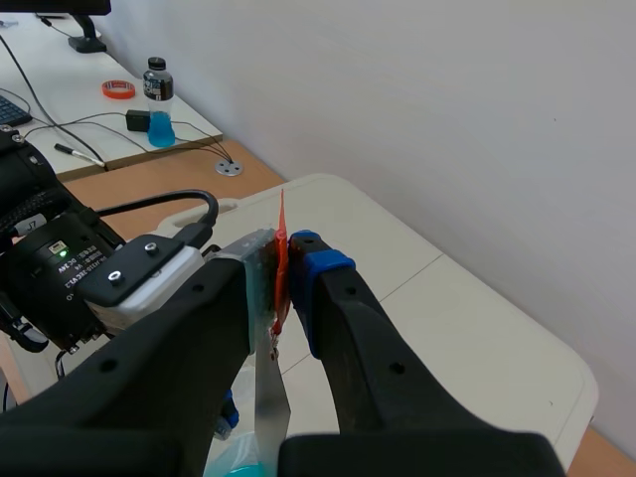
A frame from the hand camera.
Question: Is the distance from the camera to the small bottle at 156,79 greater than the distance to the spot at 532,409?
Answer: Yes

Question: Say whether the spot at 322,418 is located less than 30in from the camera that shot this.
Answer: Yes

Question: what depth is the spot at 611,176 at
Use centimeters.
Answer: 55.4cm

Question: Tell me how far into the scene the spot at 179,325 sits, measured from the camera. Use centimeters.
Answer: 7.5cm

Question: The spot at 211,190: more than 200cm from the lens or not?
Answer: No

